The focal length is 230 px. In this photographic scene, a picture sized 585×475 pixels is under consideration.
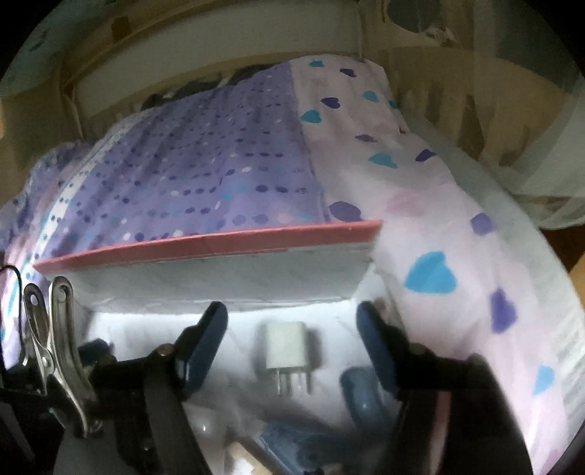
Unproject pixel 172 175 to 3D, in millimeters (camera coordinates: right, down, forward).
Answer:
(-194, -115, 317)

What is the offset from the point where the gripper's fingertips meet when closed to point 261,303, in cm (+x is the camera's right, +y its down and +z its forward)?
(-2.2, 0.2, 2.1)

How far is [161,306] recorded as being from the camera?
149 mm

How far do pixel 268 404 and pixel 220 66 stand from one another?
1.31m

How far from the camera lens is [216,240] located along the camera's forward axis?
9.2 cm

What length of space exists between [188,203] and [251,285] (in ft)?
0.63

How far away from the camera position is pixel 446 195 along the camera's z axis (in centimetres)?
21.1

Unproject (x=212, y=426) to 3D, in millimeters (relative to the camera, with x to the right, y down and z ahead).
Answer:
(-47, 107, 96)

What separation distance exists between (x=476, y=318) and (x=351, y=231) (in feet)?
0.40

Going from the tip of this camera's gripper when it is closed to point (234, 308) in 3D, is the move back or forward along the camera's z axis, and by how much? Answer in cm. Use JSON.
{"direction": "forward", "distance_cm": 2.5}

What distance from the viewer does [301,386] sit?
117 millimetres

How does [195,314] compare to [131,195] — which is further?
[131,195]

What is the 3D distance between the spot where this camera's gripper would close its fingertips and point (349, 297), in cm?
4.6

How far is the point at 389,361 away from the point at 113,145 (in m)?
0.66

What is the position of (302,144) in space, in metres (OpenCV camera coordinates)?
(0.015, -0.153, 0.314)

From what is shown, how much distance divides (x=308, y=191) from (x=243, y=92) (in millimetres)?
455

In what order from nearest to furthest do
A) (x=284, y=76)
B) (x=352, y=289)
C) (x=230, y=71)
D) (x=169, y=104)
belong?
(x=352, y=289) < (x=284, y=76) < (x=169, y=104) < (x=230, y=71)

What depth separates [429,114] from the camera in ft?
1.55

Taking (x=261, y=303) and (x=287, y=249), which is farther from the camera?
(x=261, y=303)

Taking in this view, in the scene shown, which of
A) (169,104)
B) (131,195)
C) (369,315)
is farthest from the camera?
(169,104)

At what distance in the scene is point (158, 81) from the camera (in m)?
0.86

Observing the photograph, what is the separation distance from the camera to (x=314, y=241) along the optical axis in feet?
0.32

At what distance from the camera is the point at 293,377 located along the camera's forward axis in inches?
4.79

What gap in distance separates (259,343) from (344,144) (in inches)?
12.46

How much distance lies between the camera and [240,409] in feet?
0.36

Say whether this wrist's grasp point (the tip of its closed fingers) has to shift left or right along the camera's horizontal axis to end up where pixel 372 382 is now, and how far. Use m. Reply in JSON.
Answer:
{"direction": "right", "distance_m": 0.044}

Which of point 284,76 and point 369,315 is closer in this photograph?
point 369,315
